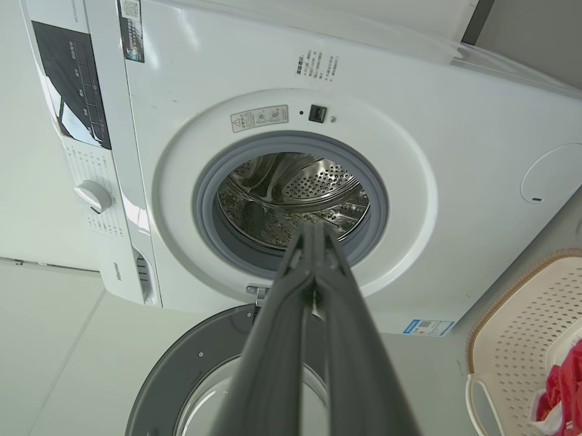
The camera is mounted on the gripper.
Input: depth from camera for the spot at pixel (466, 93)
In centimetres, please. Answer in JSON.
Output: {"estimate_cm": 36.8}
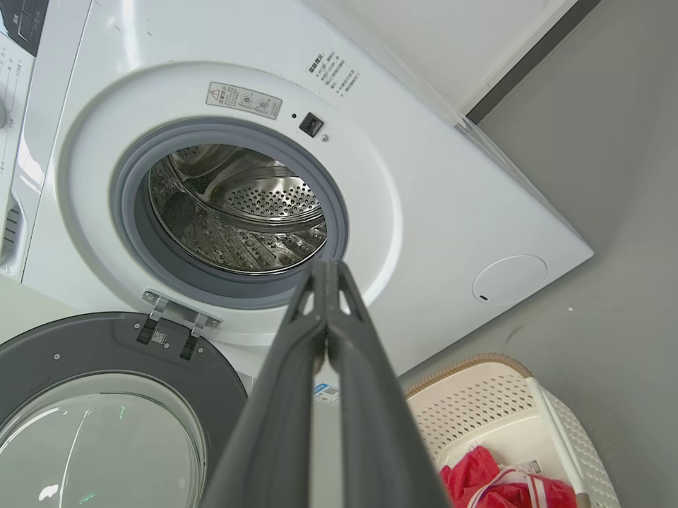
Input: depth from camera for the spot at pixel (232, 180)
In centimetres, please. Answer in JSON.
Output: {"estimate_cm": 85.4}
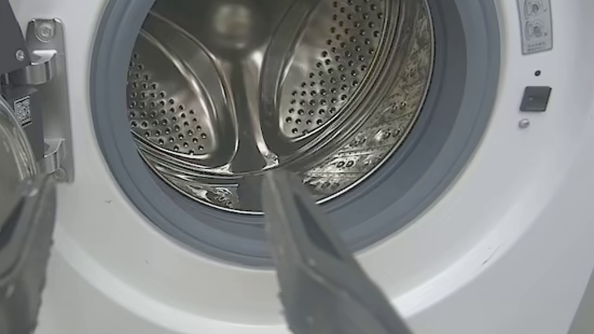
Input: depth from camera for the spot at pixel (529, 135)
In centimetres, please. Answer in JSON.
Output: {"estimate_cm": 51.6}
